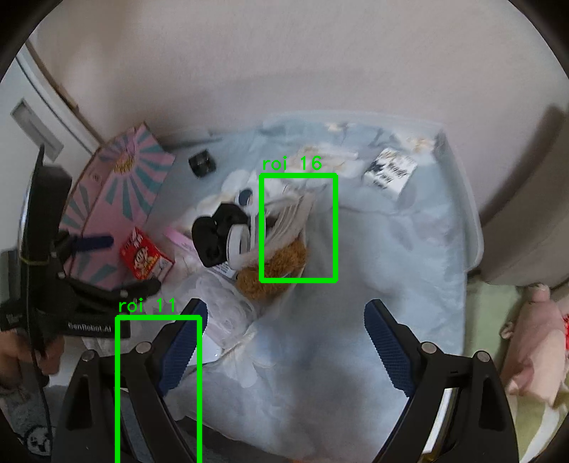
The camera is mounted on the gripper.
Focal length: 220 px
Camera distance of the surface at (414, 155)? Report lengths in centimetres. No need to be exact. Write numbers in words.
twenty-six centimetres
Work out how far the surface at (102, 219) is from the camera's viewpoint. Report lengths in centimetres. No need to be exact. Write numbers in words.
twenty-two centimetres
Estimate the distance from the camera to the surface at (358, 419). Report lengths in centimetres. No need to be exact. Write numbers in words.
fourteen centimetres
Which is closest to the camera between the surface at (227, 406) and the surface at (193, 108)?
the surface at (227, 406)
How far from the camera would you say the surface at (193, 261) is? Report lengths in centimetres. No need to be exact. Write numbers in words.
twenty-five centimetres
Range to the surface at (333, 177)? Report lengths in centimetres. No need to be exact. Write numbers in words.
twenty-eight centimetres
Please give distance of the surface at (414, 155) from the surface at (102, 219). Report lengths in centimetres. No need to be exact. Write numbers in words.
forty-six centimetres
